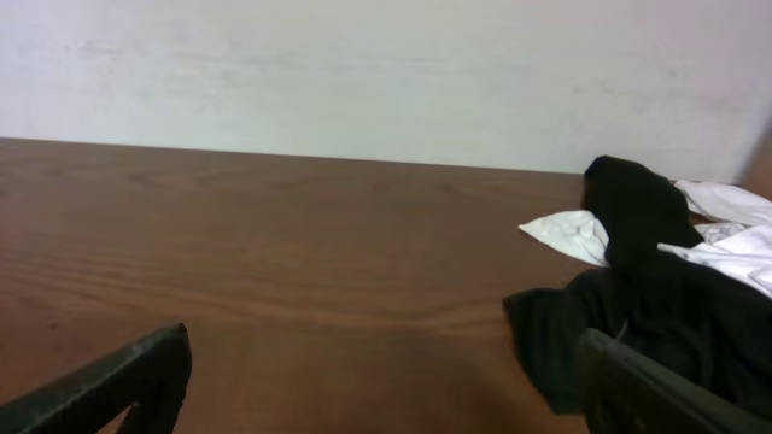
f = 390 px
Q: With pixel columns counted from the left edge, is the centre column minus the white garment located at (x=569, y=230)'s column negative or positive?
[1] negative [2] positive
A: 1
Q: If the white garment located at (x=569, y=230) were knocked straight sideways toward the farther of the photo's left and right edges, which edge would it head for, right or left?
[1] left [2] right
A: 1
